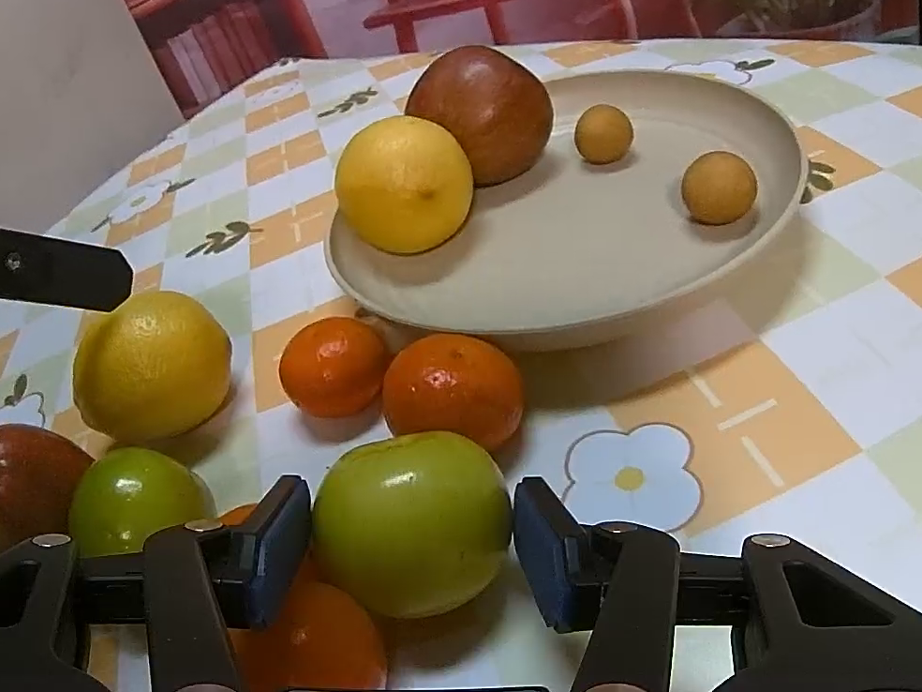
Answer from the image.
(1) Based on this photo, what's the distance between the lemon at (405, 183) and the red apple at (9, 488)? In centimetres, please. Leave out the unit.
Solution: 17.7
(2) Let me know the depth of the red apple at (9, 488). In centimetres, please. Leave out the unit.
Solution: 18.5
(3) For my lab report, what is the width of the lemon at (405, 183)? In centimetres, please. Leave out the unit.
Solution: 5.5
(4) I want to know how far the plate at (572, 255) is from the camera. In centimetres, please. Leave out the unit.
Solution: 25.9
(5) I want to know how far the green apple at (409, 513) is from the camera. In centimetres, please. Leave out the unit.
Solution: 12.9
